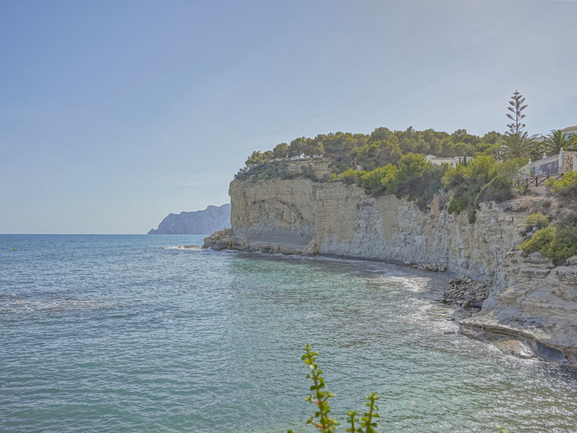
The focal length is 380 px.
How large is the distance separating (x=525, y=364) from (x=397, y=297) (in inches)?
376

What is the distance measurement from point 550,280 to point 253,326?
33.8ft

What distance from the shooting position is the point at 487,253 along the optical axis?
21.7 metres

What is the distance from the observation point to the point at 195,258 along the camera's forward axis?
49.6 m

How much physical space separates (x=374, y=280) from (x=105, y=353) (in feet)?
59.5

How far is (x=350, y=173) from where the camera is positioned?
46093mm

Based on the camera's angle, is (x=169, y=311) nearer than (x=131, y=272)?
Yes

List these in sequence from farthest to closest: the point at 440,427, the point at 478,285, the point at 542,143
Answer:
the point at 542,143 → the point at 478,285 → the point at 440,427

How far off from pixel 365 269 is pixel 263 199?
2722 centimetres

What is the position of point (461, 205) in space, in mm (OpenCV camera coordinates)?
(12475, -789, 27222)

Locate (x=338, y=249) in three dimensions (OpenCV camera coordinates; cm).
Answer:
(607, 393, 4552)

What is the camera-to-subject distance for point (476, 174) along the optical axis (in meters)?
27.3

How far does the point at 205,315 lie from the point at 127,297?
726cm

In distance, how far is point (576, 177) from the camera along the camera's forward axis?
46.8ft

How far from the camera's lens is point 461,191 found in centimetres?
2934

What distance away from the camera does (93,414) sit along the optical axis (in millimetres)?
8303

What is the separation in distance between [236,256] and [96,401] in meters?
39.0

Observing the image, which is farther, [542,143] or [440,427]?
[542,143]

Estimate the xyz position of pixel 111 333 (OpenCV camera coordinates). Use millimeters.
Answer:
(-6708, 4436, 14278)

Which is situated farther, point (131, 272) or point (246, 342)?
point (131, 272)

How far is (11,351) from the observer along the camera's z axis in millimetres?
12222

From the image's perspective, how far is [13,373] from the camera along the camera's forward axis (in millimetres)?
10462

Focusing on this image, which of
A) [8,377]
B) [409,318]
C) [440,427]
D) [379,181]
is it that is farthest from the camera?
[379,181]
